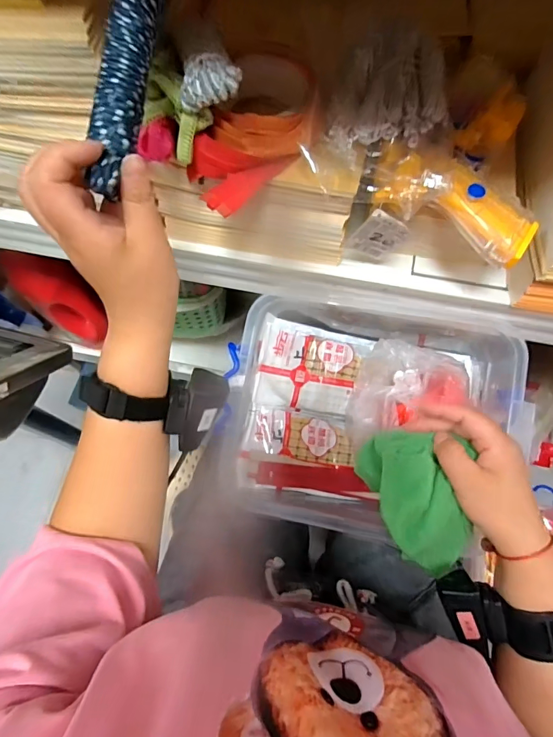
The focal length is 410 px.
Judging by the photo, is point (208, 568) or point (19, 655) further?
point (208, 568)

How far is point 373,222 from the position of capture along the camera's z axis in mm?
372

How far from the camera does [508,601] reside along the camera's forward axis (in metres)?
0.335

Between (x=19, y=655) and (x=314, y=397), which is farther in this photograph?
(x=314, y=397)

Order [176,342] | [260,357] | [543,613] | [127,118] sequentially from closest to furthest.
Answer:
[127,118] < [543,613] < [260,357] < [176,342]

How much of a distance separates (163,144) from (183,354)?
1.911 feet

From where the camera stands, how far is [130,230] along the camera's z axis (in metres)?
0.271

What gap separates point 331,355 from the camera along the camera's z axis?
0.520 m

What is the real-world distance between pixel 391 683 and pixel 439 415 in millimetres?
206

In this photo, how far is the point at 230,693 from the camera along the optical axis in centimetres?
21.6

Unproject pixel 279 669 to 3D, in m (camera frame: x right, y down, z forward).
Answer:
(0.002, 0.167, 0.229)

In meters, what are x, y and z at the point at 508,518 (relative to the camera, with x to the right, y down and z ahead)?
(0.183, 0.118, 0.325)

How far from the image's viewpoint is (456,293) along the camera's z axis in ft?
1.443

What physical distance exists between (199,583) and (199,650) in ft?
0.952

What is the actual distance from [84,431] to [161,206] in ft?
0.756

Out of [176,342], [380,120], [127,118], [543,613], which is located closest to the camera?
[127,118]

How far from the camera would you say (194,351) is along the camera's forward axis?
2.888 ft

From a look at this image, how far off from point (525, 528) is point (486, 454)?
0.200 feet

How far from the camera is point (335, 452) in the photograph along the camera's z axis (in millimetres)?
520

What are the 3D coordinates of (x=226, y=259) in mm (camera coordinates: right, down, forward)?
(-55, -119, 452)

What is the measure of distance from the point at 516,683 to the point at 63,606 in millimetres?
354

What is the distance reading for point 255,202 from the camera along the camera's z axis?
391mm
